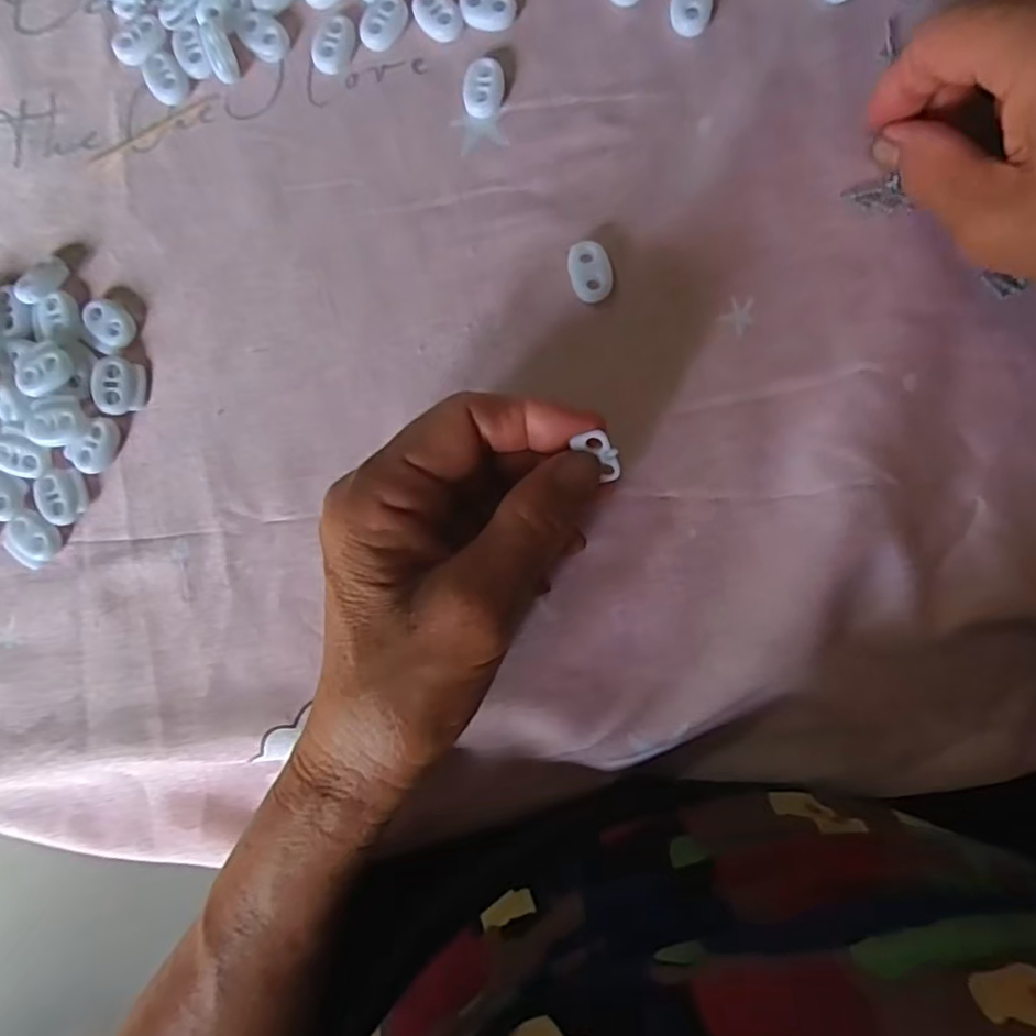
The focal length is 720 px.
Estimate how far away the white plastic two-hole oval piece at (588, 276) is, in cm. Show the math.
Endpoints: (590, 240), (590, 305)
Real span: about 2.4 cm
Span in the image = 305 - 240 = 65 px
Depth = focal length * real span / span in the image = 720 * 2.4 / 65 = 26.6 cm
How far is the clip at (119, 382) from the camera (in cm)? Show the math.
Endpoints: (116, 355), (116, 416)
Real span: about 2.4 cm
Span in the image = 416 - 355 = 61 px
Depth = focal length * real span / span in the image = 720 * 2.4 / 61 = 28.3 cm
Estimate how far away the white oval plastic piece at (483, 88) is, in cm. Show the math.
Endpoints: (483, 57), (483, 120)
Real span: about 2.5 cm
Span in the image = 120 - 57 = 63 px
Depth = focal length * real span / span in the image = 720 * 2.5 / 63 = 28.6 cm
